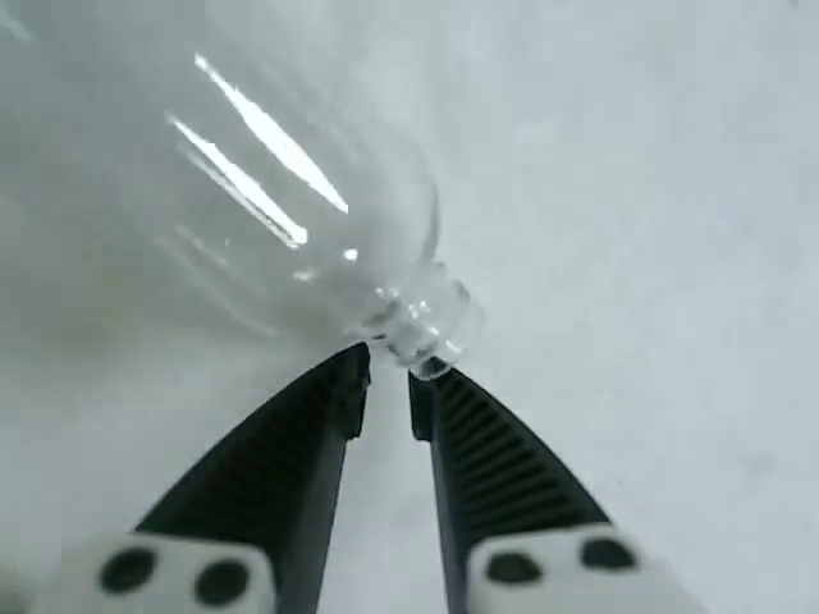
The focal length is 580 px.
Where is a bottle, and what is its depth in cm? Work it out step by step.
Pixel: (169, 127)
Opposite edges: (182, 283), (297, 61)
Span in the image = sqrt((297 - 182)**2 + (283 - 61)**2) = 250 px
Physical span ~ 5.3 cm
Depth = focal length * physical span / span in the image = 580 * 5.3 / 250 = 12.3 cm
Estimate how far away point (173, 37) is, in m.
0.111
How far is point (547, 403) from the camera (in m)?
0.147
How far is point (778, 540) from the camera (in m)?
0.171
